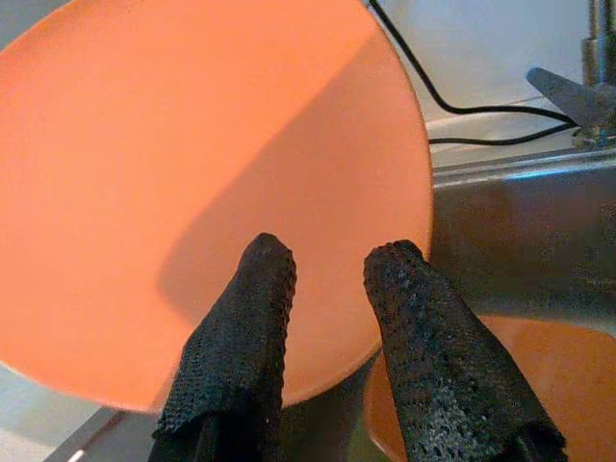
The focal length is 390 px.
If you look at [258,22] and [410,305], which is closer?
[410,305]

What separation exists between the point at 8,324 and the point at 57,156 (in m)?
0.09

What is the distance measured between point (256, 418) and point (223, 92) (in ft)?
0.57

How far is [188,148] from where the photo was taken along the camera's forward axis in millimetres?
192

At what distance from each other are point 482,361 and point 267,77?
17.1 centimetres

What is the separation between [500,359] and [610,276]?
359 mm

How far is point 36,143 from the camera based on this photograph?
19.2 cm

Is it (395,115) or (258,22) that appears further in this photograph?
(258,22)

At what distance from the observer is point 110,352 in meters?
0.15

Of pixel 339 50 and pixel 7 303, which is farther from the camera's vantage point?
pixel 339 50

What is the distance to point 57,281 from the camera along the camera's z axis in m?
0.16

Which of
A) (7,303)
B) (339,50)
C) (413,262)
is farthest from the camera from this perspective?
(339,50)

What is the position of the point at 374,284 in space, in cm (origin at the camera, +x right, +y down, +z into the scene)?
(1.7, 1.4, 9.5)

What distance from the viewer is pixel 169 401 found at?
0.06 metres

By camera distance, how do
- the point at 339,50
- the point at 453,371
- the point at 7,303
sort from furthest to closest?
1. the point at 339,50
2. the point at 7,303
3. the point at 453,371

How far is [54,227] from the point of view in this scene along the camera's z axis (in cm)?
17.7

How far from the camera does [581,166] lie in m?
0.31

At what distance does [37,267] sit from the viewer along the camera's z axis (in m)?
0.17

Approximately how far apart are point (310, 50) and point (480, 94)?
1.001ft

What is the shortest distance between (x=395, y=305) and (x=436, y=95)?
33.6cm

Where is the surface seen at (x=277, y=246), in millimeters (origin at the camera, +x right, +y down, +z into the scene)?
(-7, 5, 93)

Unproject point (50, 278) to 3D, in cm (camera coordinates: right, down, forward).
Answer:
(-10.9, 2.2, 16.3)

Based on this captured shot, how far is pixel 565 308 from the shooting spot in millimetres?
361
